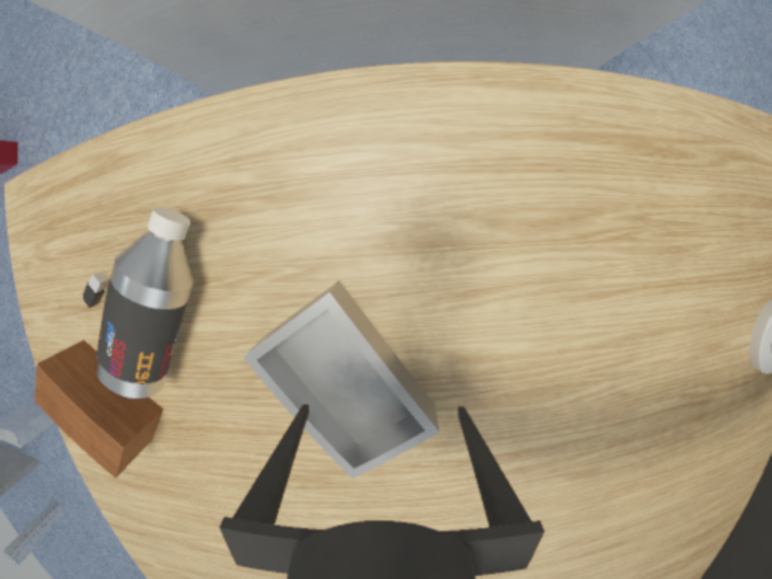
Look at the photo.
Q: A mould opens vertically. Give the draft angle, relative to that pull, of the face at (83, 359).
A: 0 deg
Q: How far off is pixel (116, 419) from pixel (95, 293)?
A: 11.7 cm
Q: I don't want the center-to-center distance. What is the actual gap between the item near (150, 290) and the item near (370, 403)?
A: 6.1 cm
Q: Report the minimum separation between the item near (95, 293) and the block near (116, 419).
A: 5.0 cm
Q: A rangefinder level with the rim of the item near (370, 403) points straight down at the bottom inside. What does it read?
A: 3.4 cm
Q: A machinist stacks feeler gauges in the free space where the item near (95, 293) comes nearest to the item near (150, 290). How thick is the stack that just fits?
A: 3.9 cm
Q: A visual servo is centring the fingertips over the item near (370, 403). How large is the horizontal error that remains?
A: 4.2 cm
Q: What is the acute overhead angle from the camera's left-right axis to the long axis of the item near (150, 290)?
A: 62 deg
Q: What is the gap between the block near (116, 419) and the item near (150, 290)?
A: 4.1 cm
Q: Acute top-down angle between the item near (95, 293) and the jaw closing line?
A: 49 deg
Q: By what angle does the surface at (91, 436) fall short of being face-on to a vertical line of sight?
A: 0 deg
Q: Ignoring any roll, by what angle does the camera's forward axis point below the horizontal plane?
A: 78 deg
